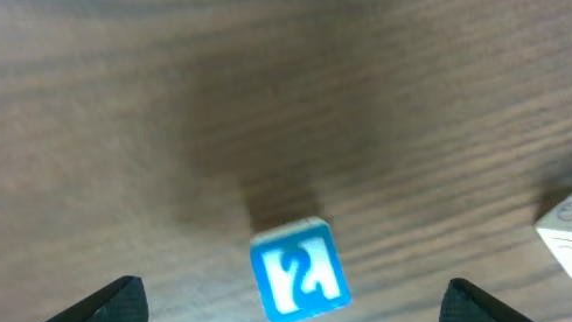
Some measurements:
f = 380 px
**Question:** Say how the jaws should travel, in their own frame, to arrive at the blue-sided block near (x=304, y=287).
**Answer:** right: 0.6 centimeters, down: 2.4 centimeters, forward: 2.9 centimeters

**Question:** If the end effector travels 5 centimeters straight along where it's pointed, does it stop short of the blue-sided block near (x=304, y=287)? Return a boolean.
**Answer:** false

